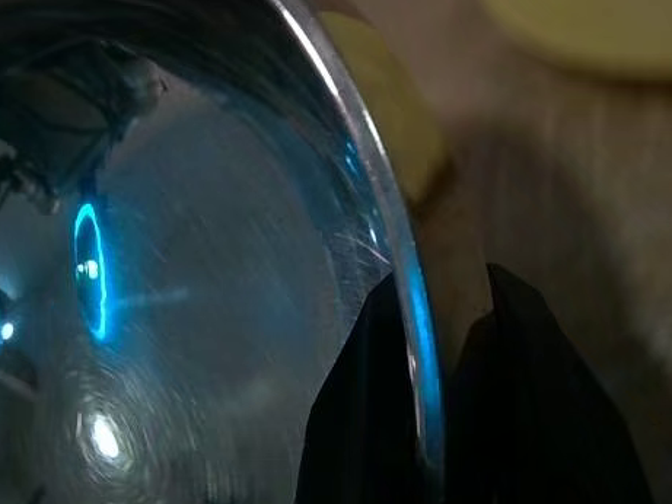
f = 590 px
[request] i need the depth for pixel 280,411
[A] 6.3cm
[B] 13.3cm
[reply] [B] 13.3cm
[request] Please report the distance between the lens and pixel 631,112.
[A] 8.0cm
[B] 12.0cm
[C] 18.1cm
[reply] [B] 12.0cm
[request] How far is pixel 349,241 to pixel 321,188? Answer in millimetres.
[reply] 12mm
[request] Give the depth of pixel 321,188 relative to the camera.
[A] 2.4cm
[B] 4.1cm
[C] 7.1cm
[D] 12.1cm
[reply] [D] 12.1cm
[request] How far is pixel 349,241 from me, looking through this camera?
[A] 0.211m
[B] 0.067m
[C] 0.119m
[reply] [C] 0.119m
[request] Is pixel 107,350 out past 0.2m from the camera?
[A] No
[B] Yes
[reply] [A] No
